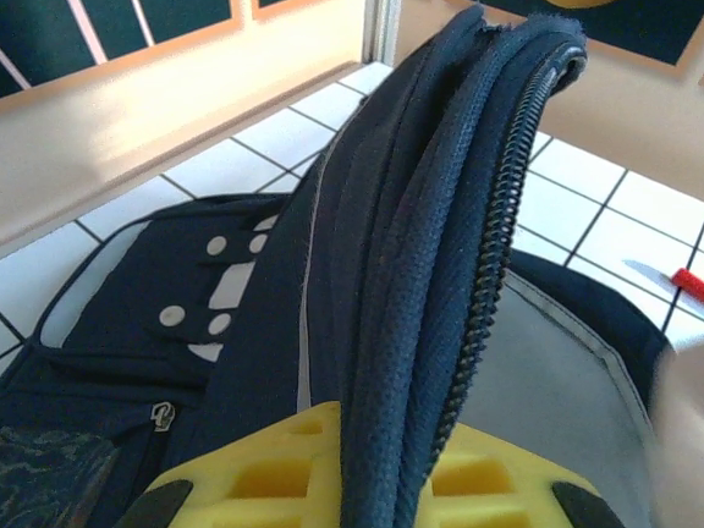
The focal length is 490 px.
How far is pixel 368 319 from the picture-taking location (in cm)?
7.0

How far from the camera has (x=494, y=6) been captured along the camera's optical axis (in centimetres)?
64.5

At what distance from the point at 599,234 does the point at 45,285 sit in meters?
0.54

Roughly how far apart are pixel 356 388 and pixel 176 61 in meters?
0.55

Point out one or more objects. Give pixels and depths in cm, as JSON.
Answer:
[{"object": "black zipper", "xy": [494, 241], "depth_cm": 6.6}]

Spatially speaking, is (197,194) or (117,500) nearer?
(117,500)

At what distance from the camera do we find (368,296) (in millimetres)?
74

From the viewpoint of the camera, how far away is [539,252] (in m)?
0.49

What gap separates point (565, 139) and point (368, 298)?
27.49 inches

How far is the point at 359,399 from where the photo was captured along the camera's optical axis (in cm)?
6.4

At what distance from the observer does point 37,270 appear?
0.43 m

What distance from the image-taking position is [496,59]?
0.269ft

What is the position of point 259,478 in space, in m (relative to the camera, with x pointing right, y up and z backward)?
(-0.014, -0.032, -0.071)

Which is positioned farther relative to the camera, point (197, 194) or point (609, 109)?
point (609, 109)

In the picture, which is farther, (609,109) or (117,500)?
(609,109)

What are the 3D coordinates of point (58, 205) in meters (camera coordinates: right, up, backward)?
(-0.300, 0.059, -0.491)

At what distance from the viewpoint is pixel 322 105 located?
647mm

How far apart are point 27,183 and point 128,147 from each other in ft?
0.35
